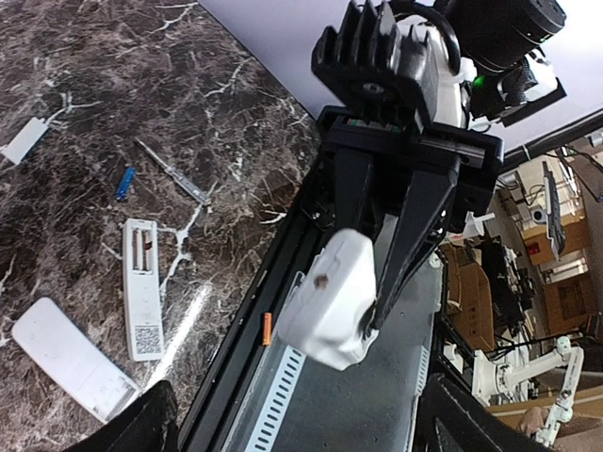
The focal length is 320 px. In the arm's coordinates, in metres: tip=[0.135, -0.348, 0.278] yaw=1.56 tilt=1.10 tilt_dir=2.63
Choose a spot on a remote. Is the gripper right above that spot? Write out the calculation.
Remote: at (330, 301)
Spot straight below the gripper: (118, 374)
Error right in the image ≈ 0.006 m
Error up in the image ≈ 0.032 m
Image right, in the arm's axes = (cos(yaw), sin(yaw)) = (cos(1.56), sin(1.56)) = (0.011, 1.000)
Image up, in the arm's axes = (-sin(yaw), cos(yaw)) = (-1.000, 0.011)
Move = error right × image right + error up × image up = 0.006 × (0.011, 1.000) + 0.032 × (-1.000, 0.011) = (-0.032, 0.006) m
Target = tip + move = (0.135, -0.348) + (-0.032, 0.006) = (0.103, -0.342) m
Length of the move = √((-0.032)² + 0.006²) = 0.033 m
Lined up (within 0.02 m)? 0.033 ≥ 0.02, so no
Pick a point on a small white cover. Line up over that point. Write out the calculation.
Small white cover: at (24, 141)
Spot straight below the gripper: (118, 374)
Error right in the image ≈ -0.164 m
Error up in the image ≈ 0.211 m
Image right, in the arm's axes = (cos(yaw), sin(yaw)) = (cos(1.56), sin(1.56)) = (0.011, 1.000)
Image up, in the arm's axes = (-sin(yaw), cos(yaw)) = (-1.000, 0.011)
Move = error right × image right + error up × image up = -0.164 × (0.011, 1.000) + 0.211 × (-1.000, 0.011) = (-0.213, -0.162) m
Target = tip + move = (0.135, -0.348) + (-0.213, -0.162) = (-0.078, -0.510) m
Length of the move = √((-0.213)² + (-0.162)²) = 0.268 m
Lined up before moving (within 0.02 m)? 0.268 ≥ 0.02, so no
